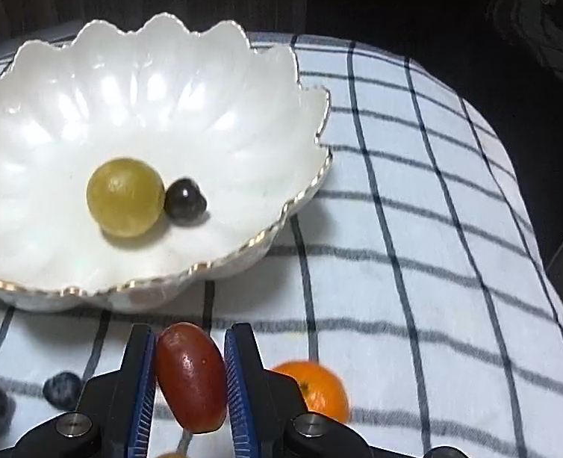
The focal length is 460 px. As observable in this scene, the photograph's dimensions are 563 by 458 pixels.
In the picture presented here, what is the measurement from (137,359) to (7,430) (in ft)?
0.53

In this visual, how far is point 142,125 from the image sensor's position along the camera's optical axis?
0.35 metres

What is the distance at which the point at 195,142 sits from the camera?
0.35m

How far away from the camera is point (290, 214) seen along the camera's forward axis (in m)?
0.24

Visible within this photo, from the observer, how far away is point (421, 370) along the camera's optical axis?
0.23 metres

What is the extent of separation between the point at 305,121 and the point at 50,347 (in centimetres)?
21.1

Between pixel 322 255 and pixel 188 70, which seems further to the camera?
pixel 188 70

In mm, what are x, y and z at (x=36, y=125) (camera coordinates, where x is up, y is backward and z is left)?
(86, -331, 198)

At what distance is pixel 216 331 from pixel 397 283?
11.2cm

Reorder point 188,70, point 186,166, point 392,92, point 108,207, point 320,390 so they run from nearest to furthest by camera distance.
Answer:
1. point 320,390
2. point 108,207
3. point 186,166
4. point 188,70
5. point 392,92

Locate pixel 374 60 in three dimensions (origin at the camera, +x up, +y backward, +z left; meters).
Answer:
(0.171, -0.449, -0.101)

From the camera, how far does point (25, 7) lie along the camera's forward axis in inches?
21.64

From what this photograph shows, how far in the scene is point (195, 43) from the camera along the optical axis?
1.172 ft

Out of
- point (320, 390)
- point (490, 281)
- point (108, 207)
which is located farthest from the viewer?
point (490, 281)

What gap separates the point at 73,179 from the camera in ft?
1.01

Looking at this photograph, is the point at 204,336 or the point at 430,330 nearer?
the point at 204,336

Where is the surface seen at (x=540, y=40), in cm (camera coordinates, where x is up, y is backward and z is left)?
(19.9, -42.2, -29.9)

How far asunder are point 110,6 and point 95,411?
0.71m

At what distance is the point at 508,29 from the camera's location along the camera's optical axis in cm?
45.6

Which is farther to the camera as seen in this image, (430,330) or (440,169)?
(440,169)

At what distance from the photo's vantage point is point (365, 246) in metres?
0.29

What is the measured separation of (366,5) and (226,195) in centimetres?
50.3

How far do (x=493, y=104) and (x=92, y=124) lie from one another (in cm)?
47.3
